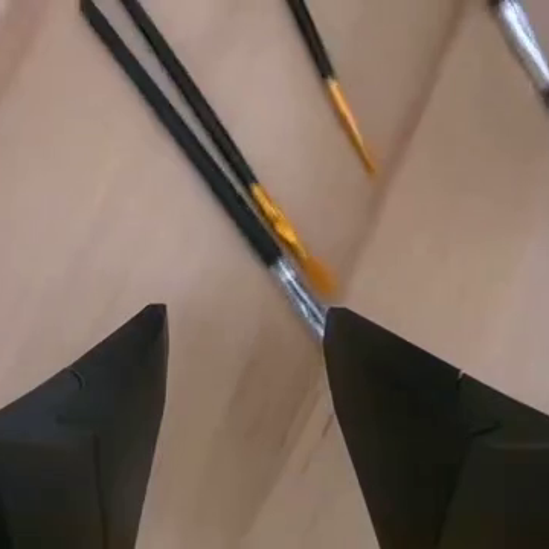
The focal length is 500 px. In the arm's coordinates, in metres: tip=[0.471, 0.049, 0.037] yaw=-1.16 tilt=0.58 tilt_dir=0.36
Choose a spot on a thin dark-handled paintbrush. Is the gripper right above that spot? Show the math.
Thin dark-handled paintbrush: pixel (311, 310)
Where the gripper would land: (237, 368)
Offset right in the picture ≈ 0.023 m
Offset up in the picture ≈ 0.018 m
Picture right, in the arm's axes = (cos(yaw), sin(yaw)) = (cos(-1.16), sin(-1.16)) = (0.399, -0.917)
Picture up, in the arm's axes = (-sin(yaw), cos(yaw)) = (0.917, 0.399)
Move = offset right × picture right + offset up × picture up = 0.023 × (0.399, -0.917) + 0.018 × (0.917, 0.399) = (0.026, -0.014) m
Target = tip + move = (0.471, 0.049) + (0.026, -0.014) = (0.497, 0.035) m
Length of the move = √(0.026² + (-0.014)²) = 0.030 m
Lined up (within 0.02 m)? 0.030 ≥ 0.02, so no
